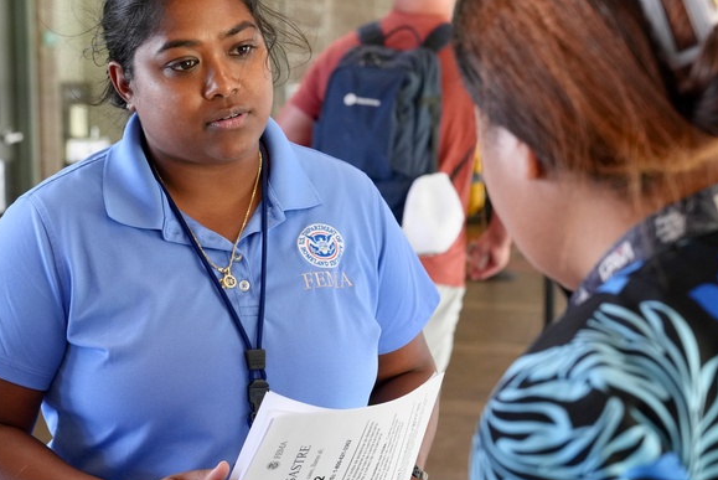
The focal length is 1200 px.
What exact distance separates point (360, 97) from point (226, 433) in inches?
85.7

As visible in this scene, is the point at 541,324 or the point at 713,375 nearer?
the point at 713,375

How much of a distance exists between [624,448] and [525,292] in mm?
7969

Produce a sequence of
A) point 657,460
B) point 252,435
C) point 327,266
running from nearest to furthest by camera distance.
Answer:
point 657,460 → point 252,435 → point 327,266

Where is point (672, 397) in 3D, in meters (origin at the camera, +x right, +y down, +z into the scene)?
(0.21, 0.11, 0.81)

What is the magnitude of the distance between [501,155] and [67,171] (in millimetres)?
870

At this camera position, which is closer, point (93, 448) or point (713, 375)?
point (713, 375)

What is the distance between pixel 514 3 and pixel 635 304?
0.81 feet

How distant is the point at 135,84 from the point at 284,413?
632 mm

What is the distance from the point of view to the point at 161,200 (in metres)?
1.63

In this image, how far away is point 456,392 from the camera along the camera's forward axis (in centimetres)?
598

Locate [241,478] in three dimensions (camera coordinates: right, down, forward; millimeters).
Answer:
(-136, 275, 1391)

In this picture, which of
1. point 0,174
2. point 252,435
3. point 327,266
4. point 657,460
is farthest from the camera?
point 0,174

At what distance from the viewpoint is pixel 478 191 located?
4.41 meters

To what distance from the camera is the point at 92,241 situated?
1.57 meters

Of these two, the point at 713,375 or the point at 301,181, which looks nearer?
the point at 713,375

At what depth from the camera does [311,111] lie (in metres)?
3.82

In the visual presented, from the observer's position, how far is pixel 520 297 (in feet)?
27.8

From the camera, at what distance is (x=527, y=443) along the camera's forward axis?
803mm

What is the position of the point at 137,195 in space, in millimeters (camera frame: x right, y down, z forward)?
(-299, -60, 1629)

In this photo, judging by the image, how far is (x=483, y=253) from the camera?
13.2 ft

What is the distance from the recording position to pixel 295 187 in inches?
68.3

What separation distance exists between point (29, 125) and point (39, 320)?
596cm
